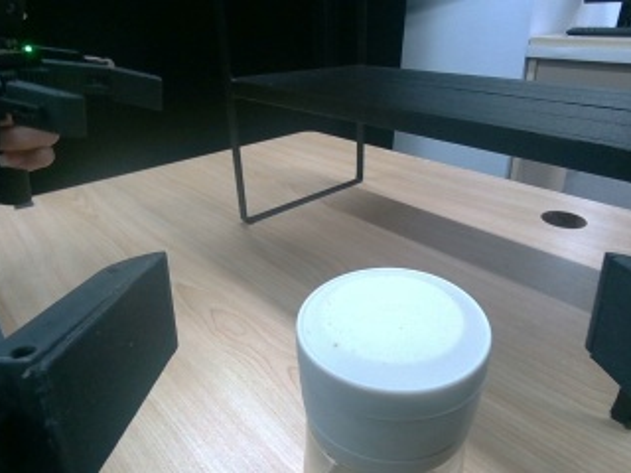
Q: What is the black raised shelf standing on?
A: The black shelf is standing on the light wood-grain table.
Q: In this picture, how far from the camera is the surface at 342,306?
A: 13.0 cm
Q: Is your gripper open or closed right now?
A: It is open.
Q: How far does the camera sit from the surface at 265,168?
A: 75.9 cm
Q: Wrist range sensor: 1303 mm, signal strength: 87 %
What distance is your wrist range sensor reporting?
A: 1303 mm
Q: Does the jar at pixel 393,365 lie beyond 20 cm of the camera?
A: no
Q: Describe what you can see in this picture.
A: A container with a white lid sits between two dark gripper jaws at a light wood-grain table, with a black raised shelf behind it and another dark gripper device with part of a hand at the upper left.
